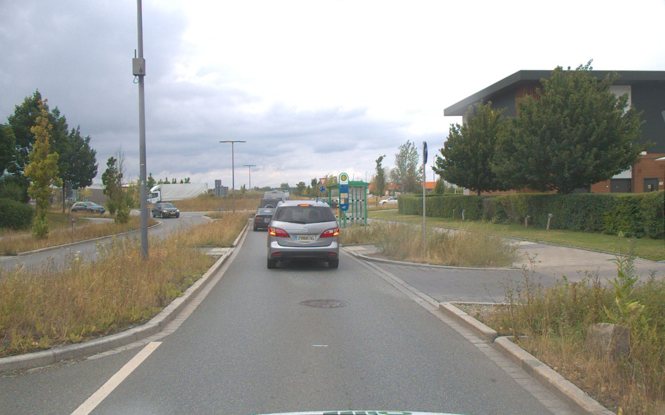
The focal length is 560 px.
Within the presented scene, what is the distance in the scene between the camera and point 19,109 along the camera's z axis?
41.9 metres

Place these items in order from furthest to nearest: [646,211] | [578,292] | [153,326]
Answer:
1. [646,211]
2. [578,292]
3. [153,326]

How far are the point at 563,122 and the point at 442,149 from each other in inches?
475

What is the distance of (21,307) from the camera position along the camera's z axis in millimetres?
6067

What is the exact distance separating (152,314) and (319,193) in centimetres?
4960

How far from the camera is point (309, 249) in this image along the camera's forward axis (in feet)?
41.4

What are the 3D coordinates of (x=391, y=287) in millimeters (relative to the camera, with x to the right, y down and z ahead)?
(1004, 1488, 10488)

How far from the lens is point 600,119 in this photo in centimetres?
2128

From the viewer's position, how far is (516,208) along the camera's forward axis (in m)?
27.2

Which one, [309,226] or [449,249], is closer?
[309,226]

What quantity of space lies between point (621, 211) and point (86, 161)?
146ft

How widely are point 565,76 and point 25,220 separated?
32.7 metres

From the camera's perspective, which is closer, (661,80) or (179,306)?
(179,306)

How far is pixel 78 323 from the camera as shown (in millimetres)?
5824

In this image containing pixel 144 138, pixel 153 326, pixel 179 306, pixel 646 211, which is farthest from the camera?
pixel 646 211

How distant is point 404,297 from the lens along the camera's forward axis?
9.27 metres

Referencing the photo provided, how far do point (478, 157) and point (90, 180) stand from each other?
36494 millimetres

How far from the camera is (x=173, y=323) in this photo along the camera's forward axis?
713 centimetres

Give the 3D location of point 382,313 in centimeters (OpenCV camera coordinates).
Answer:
(63, 147, 782)

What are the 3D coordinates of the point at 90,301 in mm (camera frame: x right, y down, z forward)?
(-2931, 1101, 6613)

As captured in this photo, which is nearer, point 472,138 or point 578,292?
point 578,292

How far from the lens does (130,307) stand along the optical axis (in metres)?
7.13

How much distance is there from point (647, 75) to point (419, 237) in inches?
1187
